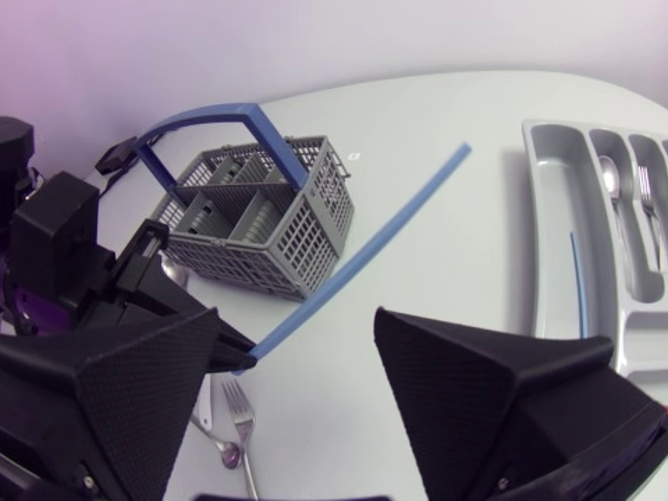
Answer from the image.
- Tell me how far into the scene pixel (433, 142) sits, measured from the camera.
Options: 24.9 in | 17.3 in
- 17.3 in
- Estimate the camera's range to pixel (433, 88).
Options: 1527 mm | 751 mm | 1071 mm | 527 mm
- 527 mm
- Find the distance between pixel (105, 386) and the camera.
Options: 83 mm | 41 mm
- 41 mm
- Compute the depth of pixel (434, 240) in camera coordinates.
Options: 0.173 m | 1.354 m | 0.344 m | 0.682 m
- 0.344 m
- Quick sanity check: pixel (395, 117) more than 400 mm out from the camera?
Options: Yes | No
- Yes
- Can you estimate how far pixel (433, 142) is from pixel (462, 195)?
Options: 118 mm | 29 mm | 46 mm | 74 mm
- 118 mm
